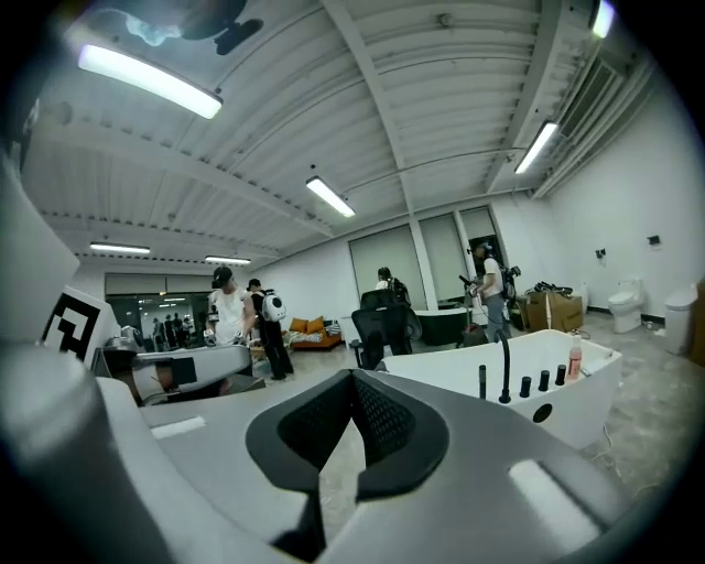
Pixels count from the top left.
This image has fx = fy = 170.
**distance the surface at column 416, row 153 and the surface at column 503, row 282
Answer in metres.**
I'd say 1.999 metres.

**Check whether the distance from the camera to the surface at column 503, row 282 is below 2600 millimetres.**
yep

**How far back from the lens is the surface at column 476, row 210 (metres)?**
Roughly 2.949 metres.

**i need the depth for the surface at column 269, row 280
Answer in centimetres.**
Looks like 500.2 centimetres.

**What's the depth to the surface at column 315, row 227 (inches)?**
Approximately 126.7 inches.

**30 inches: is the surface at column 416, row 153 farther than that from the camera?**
yep

